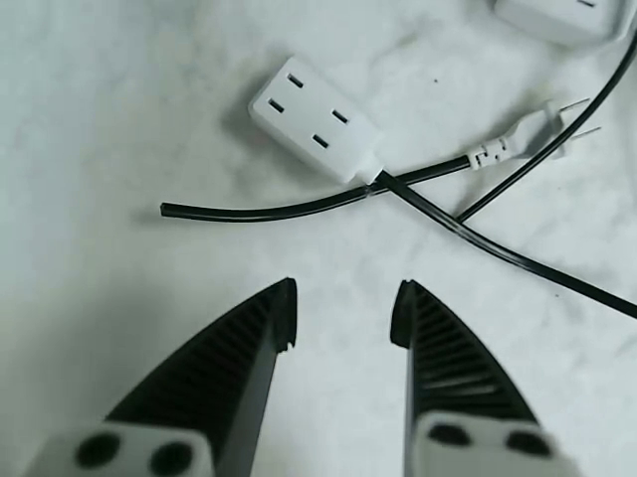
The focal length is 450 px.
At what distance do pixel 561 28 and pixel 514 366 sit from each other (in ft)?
0.45

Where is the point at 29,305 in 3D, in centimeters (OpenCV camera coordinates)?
(-12.1, 3.1, 19.3)

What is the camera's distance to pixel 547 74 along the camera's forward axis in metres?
0.19

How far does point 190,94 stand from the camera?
0.638 ft

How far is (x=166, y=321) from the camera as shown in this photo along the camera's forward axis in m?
0.19

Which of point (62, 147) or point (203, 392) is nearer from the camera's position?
point (203, 392)

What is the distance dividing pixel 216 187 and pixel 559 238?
14.7cm

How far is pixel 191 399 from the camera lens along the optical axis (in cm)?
8.8

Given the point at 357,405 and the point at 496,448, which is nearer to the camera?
the point at 496,448

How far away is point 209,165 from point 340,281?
0.07 metres

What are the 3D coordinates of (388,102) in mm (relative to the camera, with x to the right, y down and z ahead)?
(32, -55, 193)

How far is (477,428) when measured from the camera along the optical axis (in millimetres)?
77

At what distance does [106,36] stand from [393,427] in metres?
0.21

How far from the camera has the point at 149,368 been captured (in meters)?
0.19

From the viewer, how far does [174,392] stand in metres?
0.09

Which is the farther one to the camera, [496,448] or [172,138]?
[172,138]

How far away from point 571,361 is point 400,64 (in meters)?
0.15

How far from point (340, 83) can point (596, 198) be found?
119mm

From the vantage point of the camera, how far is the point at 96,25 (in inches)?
7.72

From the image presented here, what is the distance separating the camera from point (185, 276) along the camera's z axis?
0.635ft

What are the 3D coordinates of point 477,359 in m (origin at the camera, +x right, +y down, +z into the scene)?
(0.035, 0.028, 0.098)
